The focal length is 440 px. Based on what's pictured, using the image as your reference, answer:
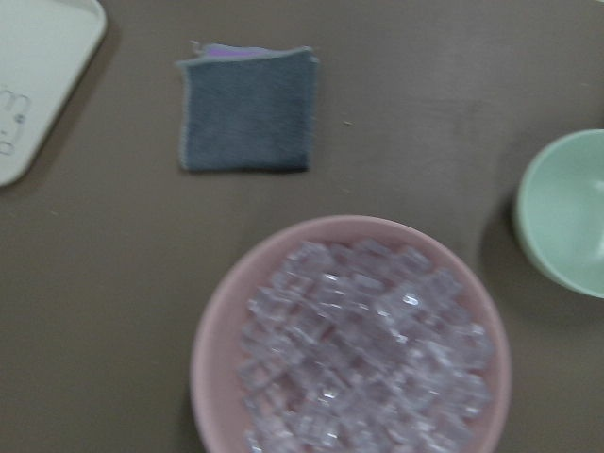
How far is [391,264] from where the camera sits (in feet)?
1.058

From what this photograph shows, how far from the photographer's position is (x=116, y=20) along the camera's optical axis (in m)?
0.463

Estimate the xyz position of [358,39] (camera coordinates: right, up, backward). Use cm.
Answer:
(5.5, 18.8, -44.0)

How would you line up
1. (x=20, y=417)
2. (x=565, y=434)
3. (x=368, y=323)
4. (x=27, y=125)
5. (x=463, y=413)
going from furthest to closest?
(x=27, y=125) > (x=20, y=417) > (x=565, y=434) > (x=368, y=323) > (x=463, y=413)

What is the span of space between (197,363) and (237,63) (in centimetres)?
29.0

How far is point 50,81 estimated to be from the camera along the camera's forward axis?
0.449 metres

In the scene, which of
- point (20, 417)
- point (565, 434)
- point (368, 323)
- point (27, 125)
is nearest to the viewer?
point (368, 323)

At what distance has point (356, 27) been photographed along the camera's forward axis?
1.455 ft

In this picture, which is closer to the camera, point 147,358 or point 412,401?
point 412,401

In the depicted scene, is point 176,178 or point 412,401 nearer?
point 412,401

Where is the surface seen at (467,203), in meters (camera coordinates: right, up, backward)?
(0.149, 0.020, -0.396)

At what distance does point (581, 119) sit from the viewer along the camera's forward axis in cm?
40.7

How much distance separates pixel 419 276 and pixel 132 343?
0.255 m

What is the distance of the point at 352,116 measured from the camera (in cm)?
42.3

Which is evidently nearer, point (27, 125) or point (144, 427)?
point (144, 427)

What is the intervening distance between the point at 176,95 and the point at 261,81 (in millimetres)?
89

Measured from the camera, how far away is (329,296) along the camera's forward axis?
1.090ft

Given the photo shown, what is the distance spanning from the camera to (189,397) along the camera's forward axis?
1.225 ft

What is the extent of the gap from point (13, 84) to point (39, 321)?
24.8cm

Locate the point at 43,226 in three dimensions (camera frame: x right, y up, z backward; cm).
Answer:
(-24.7, -0.2, -41.6)

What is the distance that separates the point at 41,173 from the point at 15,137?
0.162 ft

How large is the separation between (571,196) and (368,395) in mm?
247

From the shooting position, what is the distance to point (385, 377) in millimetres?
315
